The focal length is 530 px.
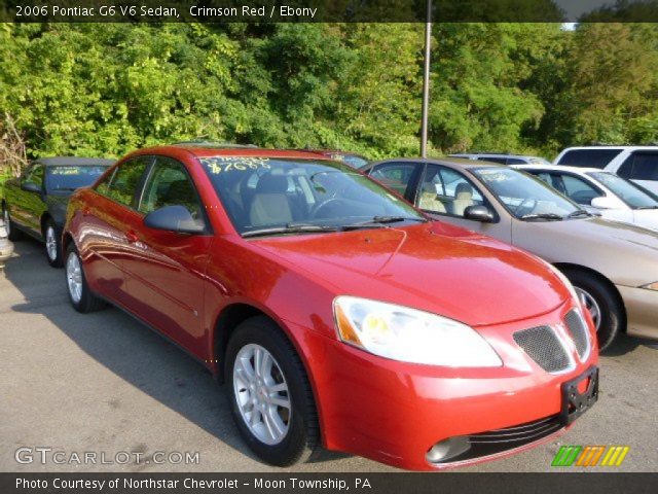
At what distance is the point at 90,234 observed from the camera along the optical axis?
452 centimetres

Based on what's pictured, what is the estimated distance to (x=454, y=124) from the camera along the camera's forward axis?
2808 cm

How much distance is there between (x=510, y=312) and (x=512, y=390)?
0.37 m

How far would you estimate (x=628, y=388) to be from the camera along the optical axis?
368 cm

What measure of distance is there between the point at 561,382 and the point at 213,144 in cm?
327

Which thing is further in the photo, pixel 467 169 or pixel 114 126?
pixel 114 126

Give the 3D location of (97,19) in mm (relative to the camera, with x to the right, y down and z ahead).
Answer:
(-6166, -6057, 14203)

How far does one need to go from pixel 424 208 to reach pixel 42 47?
10.7 m

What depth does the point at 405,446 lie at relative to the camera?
217cm

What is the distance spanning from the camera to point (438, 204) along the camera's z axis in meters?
5.52

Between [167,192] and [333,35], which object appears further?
[333,35]

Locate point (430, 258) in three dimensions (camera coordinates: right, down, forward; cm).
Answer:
(54, 6, 283)

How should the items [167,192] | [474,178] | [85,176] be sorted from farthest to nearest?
[85,176] > [474,178] > [167,192]

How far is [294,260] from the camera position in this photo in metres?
2.60

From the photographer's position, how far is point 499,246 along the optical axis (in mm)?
3303

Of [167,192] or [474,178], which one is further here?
[474,178]

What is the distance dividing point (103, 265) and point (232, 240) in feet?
6.32

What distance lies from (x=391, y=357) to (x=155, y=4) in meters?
17.9

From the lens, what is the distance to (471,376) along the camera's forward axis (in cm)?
218

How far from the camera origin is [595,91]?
33625mm

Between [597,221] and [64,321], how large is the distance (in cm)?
489

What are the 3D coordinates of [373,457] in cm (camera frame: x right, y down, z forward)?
(19, 89, 225)

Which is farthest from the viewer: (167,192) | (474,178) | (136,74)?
(136,74)
